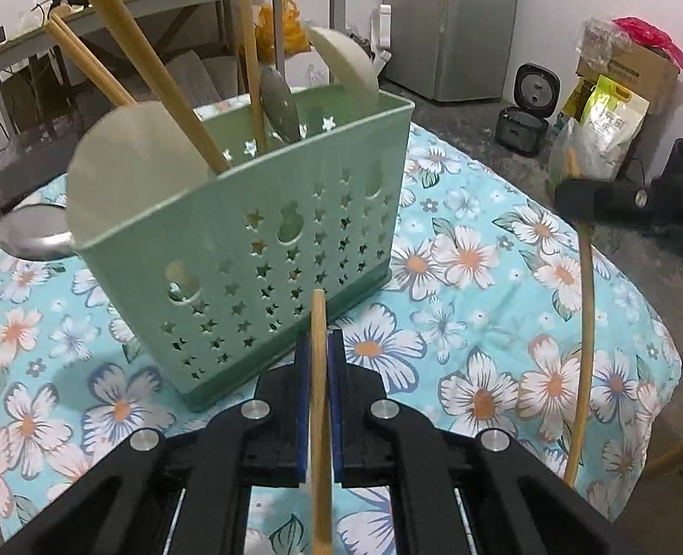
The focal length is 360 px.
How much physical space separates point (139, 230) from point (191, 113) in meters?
0.045

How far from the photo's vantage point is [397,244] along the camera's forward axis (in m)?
0.297

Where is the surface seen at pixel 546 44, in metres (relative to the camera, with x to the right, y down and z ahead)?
(1.250, -1.343, 1.508)

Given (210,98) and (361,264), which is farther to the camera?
(210,98)

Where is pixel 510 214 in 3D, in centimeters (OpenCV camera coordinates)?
(17.2, -6.1, 32.8)

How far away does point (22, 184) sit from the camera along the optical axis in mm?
655

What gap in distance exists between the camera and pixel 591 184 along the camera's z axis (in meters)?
0.117

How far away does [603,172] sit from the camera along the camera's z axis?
3.274ft

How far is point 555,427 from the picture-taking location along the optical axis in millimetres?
189

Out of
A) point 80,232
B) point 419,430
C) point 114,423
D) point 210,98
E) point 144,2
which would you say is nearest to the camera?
point 419,430

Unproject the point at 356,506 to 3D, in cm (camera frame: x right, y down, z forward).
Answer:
(1.0, 12.3, 16.2)

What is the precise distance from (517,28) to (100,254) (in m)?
2.458

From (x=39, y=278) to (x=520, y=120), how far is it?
176.8cm

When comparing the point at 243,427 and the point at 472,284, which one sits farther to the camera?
the point at 472,284

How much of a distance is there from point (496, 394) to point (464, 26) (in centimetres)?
196.7

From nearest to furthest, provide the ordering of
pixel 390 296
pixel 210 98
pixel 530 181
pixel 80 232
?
pixel 80 232 < pixel 390 296 < pixel 210 98 < pixel 530 181

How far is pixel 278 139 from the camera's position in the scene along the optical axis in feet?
0.608

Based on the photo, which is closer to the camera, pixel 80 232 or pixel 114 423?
pixel 80 232

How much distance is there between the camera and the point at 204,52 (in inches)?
46.45

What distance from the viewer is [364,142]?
16.7 centimetres

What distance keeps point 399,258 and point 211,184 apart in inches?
7.58

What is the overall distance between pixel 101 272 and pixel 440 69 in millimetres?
2003

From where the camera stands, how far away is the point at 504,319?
0.247 m
